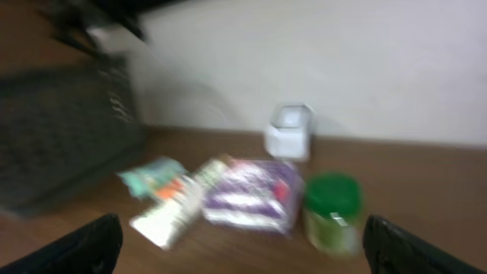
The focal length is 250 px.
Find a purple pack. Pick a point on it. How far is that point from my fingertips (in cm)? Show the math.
Where the fingertips would meet: at (240, 226), depth ≈ 9.5 cm
Purple pack: at (253, 201), depth ≈ 35.0 cm
Forward = object depth − fingertip depth = 35.0 − 9.5 = 25.5 cm
Right of the fingertips ≈ 1.7 cm
Down from the fingertips ≈ 5.7 cm
Total distance = √(forward² + right² + down²) = √(25.5² + 1.7² + 5.7²) = 26.2 cm
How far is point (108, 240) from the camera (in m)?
0.086
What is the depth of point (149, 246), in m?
0.371
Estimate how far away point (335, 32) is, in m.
0.533
